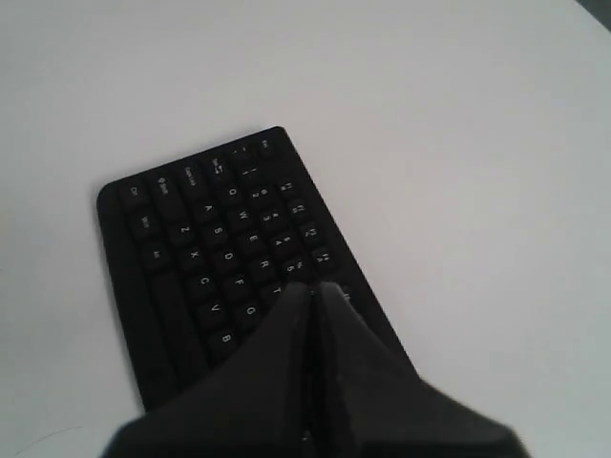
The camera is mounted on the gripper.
Could you work out how far sideways the hand has to go to line up with the keyboard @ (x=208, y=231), in centimetres?
left: 6.2

How far must the jaws travel forward to reach the level of the keyboard, in centimetres? Number only.
18.3

